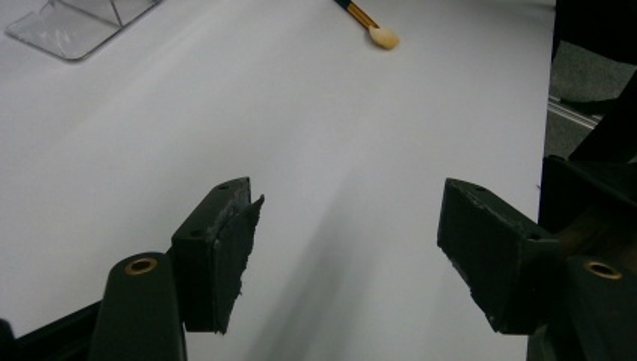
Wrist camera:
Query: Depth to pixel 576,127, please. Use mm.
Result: 1238 millimetres.
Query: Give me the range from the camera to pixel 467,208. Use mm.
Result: 86 millimetres.
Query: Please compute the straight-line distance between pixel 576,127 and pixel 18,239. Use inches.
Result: 62.5 inches.
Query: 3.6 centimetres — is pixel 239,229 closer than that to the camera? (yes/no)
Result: No.
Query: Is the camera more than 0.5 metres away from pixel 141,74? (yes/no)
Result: No.
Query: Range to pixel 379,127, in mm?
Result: 214 millimetres.
